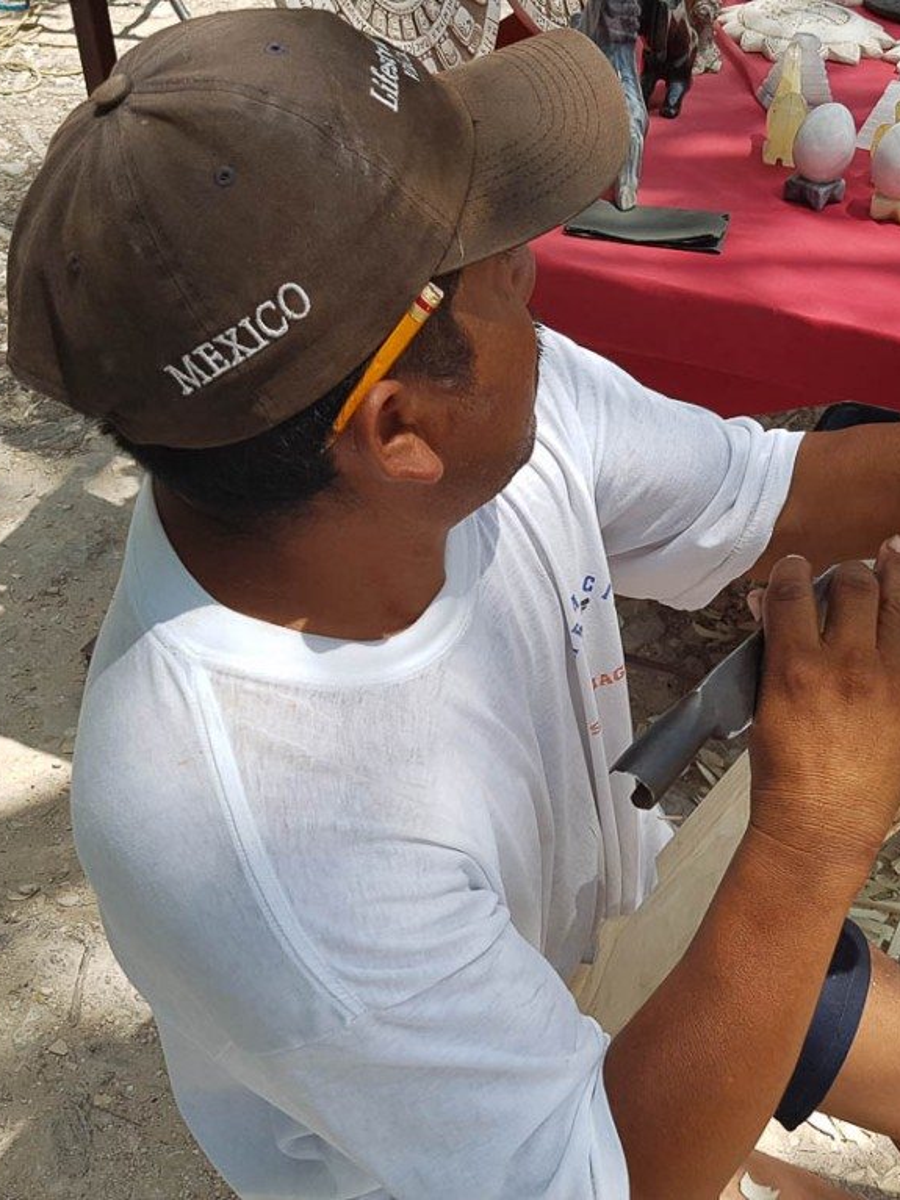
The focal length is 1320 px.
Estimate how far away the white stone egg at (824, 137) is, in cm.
221.1
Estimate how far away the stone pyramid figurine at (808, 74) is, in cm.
250.4
